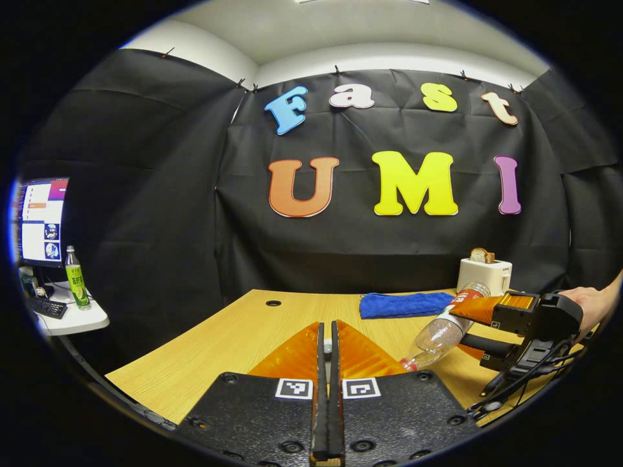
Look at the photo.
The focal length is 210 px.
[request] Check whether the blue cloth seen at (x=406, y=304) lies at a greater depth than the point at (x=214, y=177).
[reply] no
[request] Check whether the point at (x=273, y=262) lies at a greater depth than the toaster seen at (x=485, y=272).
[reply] yes
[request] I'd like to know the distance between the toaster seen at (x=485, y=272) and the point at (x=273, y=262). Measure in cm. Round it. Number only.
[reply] 78
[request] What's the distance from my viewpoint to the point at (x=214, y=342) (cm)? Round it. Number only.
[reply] 37
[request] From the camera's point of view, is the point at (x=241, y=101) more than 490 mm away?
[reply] yes
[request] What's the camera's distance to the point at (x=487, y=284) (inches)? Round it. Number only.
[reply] 18
